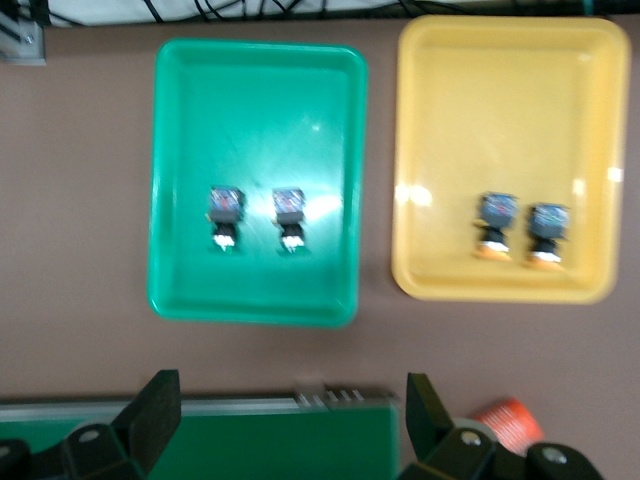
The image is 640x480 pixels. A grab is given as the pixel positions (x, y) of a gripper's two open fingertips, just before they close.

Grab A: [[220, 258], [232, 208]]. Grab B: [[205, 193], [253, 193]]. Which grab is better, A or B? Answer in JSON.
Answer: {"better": "B", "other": "finger_hits_object"}

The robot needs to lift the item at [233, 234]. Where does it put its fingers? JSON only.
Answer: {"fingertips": [[206, 218], [251, 218]]}

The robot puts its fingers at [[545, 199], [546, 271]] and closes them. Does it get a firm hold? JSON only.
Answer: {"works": true}

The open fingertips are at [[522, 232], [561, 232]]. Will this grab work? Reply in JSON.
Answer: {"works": true}

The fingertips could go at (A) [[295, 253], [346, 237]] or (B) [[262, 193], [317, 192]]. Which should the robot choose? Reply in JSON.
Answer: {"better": "B", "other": "slips"}

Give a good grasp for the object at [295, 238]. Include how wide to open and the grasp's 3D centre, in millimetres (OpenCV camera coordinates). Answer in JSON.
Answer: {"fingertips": [[270, 221], [313, 216]], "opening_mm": 54, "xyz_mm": [-38, -28, 479]}

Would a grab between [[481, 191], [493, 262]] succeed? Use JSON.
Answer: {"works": true}

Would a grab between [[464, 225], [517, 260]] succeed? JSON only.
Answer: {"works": true}

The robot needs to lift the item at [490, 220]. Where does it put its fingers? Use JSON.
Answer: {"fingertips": [[482, 191], [493, 262]]}

